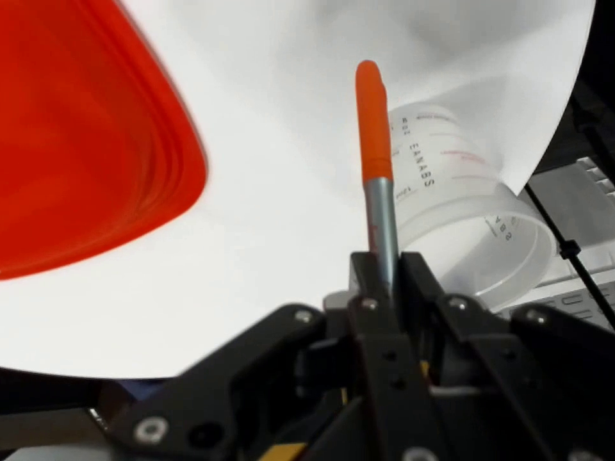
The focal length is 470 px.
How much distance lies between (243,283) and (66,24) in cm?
24.3

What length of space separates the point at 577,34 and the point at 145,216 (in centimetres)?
29.7

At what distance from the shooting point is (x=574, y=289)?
115.0 centimetres

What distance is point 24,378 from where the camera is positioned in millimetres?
1121

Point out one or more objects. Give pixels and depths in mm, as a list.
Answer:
- orange-capped marker pen (378, 173): 169 mm

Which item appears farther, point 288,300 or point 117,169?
point 288,300

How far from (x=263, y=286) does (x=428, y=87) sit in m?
0.219

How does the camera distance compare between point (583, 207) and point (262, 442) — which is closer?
point (262, 442)

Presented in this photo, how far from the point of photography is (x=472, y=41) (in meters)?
0.276

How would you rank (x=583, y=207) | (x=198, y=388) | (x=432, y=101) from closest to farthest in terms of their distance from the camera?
(x=198, y=388), (x=432, y=101), (x=583, y=207)

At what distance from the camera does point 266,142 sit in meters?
0.308

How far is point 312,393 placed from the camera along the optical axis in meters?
0.123

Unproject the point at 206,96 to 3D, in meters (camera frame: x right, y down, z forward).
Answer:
(-0.060, -0.080, 0.279)

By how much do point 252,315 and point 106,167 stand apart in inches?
8.28

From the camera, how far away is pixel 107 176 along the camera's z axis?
0.299 metres

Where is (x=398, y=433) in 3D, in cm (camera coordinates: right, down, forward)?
(1.4, 3.2, 7.4)

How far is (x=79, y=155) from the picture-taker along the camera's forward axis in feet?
0.931

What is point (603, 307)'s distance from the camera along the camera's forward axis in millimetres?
932
